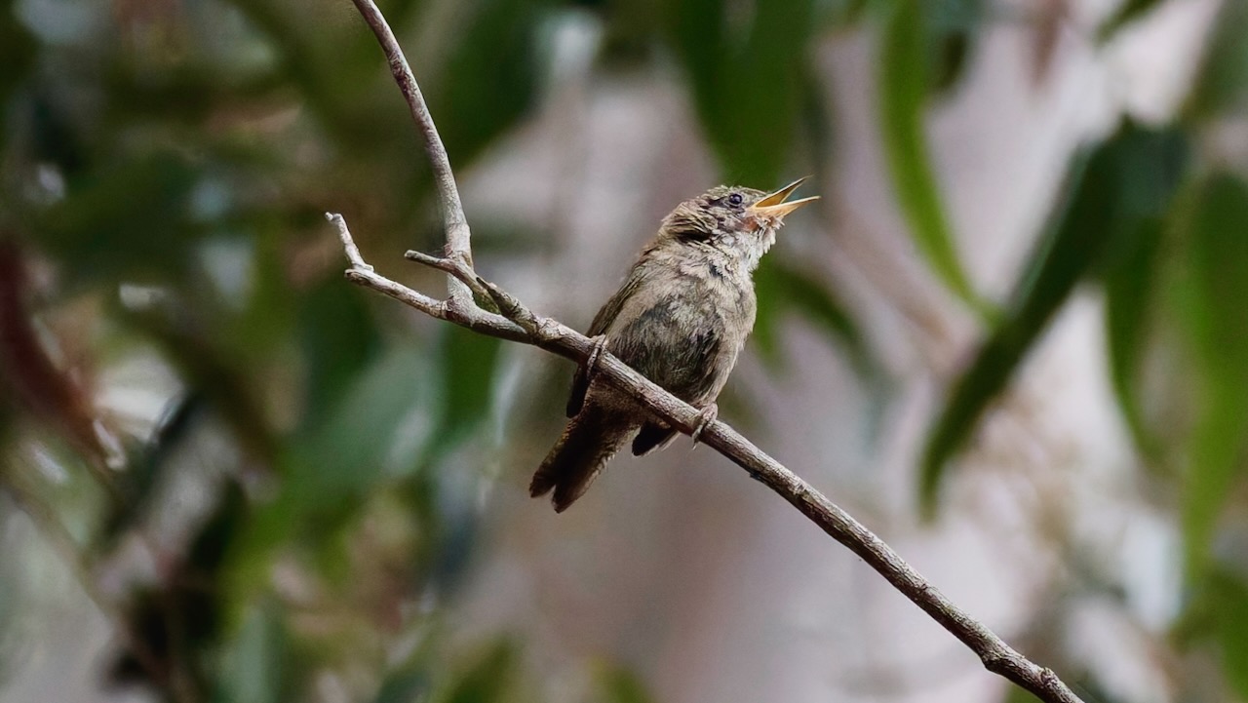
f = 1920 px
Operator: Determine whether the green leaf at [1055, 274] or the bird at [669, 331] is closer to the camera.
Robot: The bird
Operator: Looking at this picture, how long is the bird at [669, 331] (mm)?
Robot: 102 mm
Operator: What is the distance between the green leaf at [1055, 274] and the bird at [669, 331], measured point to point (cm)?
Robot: 31.1 cm
